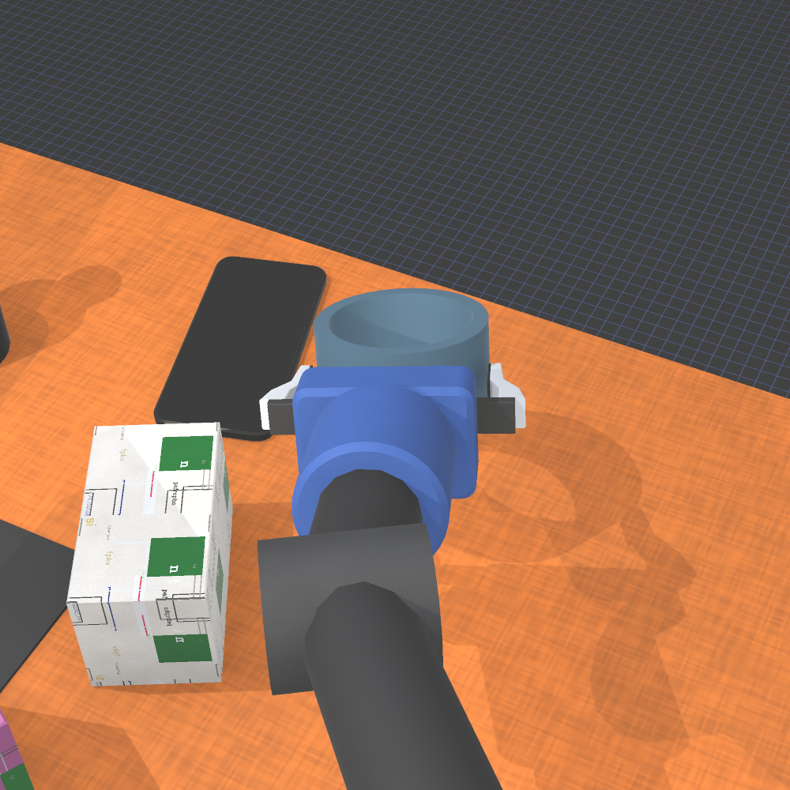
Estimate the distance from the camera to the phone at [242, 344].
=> Estimated at 91.9 centimetres.
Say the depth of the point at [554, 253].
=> About 240.8 centimetres from the camera.
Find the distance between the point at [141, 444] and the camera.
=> Looks like 77.0 centimetres.
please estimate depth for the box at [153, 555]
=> About 71.8 centimetres.
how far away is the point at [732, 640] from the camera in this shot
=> 76.6 centimetres.
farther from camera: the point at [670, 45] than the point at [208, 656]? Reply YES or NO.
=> YES
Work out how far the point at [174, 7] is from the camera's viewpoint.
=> About 297.0 centimetres from the camera.
